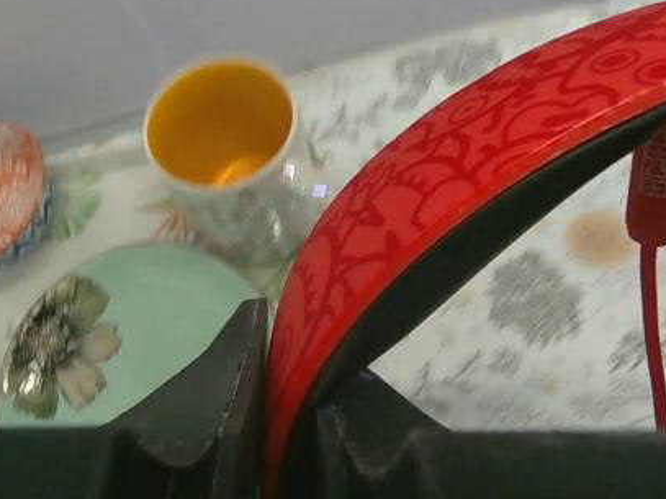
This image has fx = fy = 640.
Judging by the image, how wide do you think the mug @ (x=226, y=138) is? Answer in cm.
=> 8.0
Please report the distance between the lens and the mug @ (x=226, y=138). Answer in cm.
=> 40.3
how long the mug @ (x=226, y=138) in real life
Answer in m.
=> 0.135
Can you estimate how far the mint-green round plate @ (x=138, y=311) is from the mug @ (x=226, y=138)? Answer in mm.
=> 134
